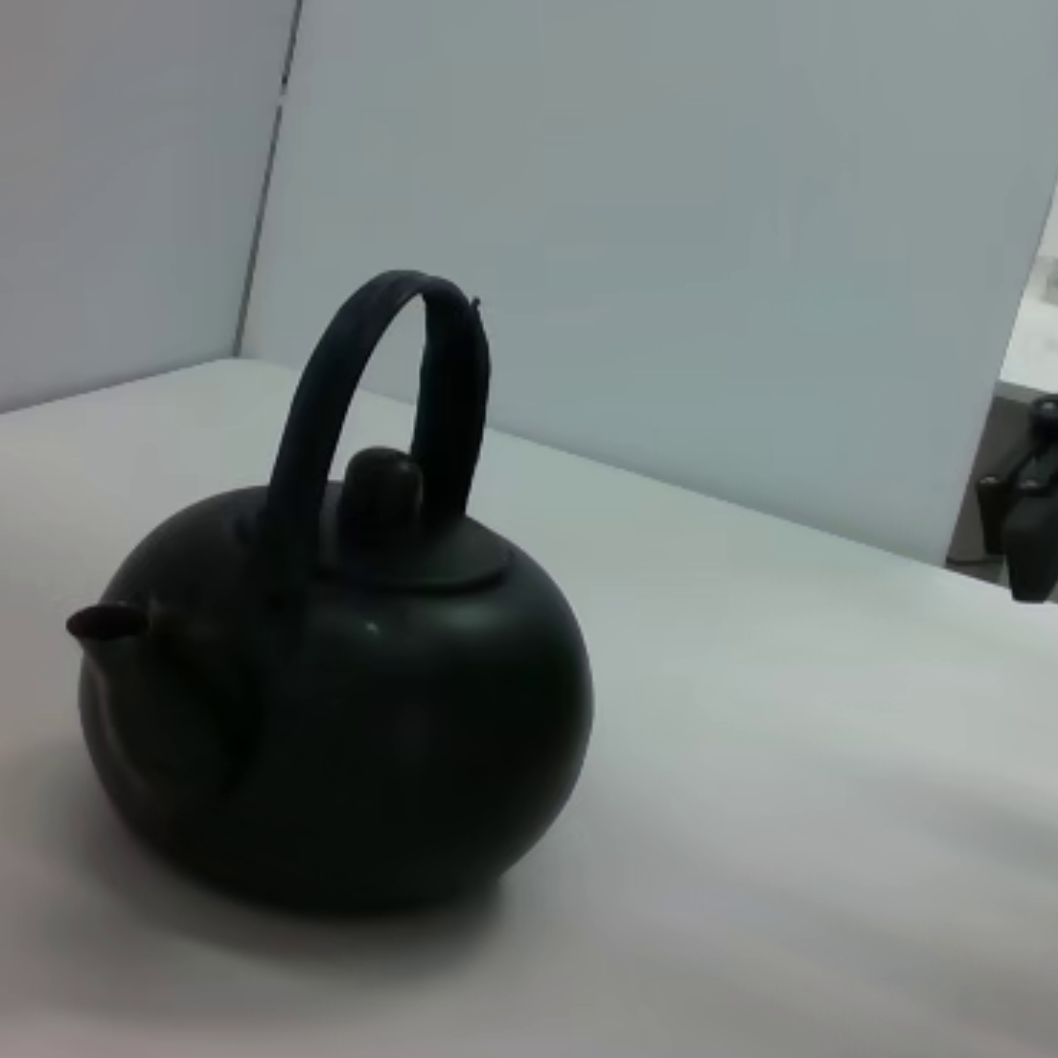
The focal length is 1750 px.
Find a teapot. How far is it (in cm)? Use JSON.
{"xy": [346, 700], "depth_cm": 40.8}
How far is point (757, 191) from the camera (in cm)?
87.5
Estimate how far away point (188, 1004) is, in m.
0.393
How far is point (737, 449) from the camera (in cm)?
89.8
